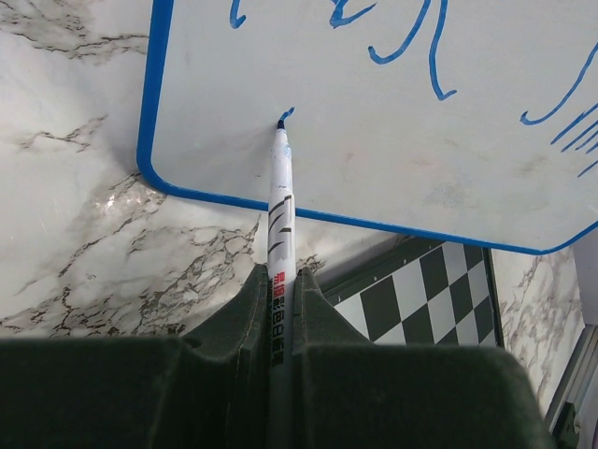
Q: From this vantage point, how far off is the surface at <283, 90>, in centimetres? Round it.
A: About 14 centimeters.
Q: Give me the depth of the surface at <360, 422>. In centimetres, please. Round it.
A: It's roughly 3 centimeters from the lens.
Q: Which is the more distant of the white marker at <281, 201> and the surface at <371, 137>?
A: Farther: the surface at <371, 137>
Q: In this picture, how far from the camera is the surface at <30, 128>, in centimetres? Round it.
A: It's 14 centimeters away.
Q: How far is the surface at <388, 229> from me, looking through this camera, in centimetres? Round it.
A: I'd estimate 22 centimeters.
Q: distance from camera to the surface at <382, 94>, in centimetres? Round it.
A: Close to 16 centimeters.
